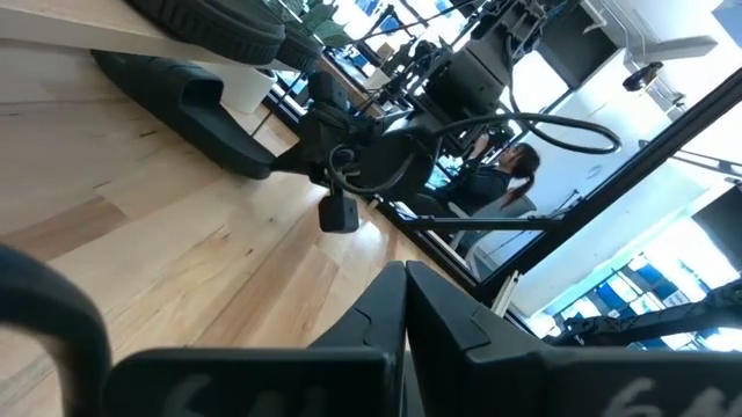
| wrist cam up-down from the tool axis to the black slide at column 171, row 86 | Up: 0.046 meters |
| the black slide at column 171, row 86 lateral side vs the fingertips | Left |
| forward gap from the jaw tips along the gripper's axis to the black slide at column 171, row 86 | 0.334 meters |
